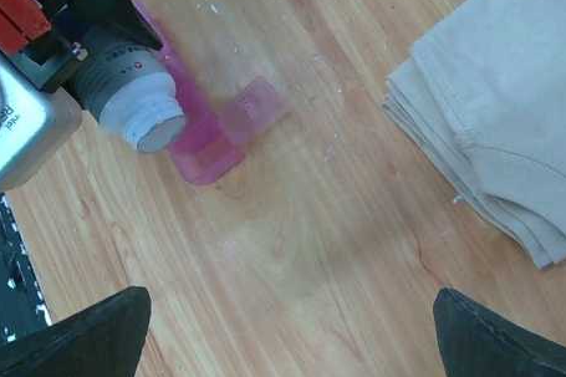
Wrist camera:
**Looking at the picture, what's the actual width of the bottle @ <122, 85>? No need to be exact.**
2 inches

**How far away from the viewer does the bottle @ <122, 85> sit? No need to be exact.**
10 inches

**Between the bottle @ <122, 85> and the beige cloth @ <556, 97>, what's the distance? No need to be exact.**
9 inches

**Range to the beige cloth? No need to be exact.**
10 inches

